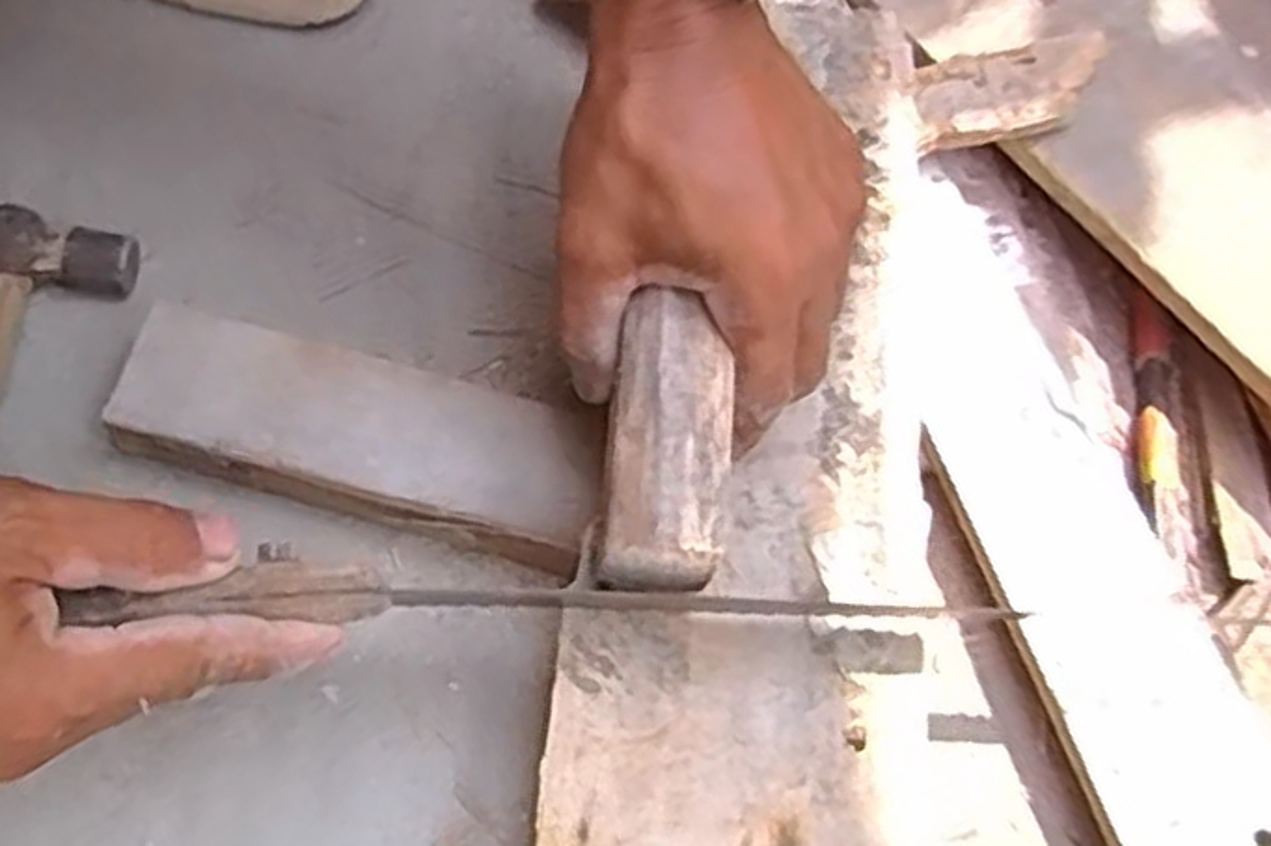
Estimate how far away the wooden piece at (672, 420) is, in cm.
36.8
